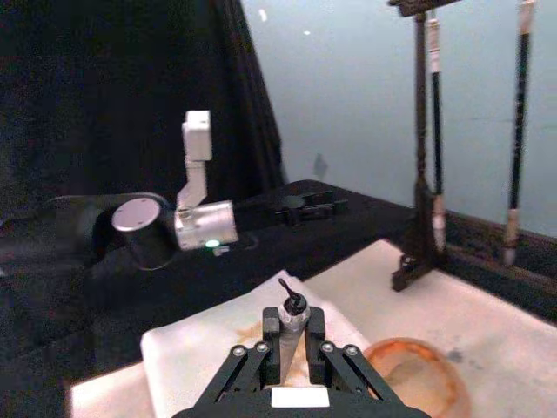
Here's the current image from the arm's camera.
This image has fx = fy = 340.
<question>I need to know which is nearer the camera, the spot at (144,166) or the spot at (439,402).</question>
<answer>the spot at (439,402)</answer>
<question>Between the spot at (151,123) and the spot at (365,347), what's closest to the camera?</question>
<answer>the spot at (365,347)</answer>
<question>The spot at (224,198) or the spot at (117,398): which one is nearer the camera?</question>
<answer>the spot at (117,398)</answer>
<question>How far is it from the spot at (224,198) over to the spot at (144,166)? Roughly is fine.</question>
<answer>approx. 26 cm</answer>
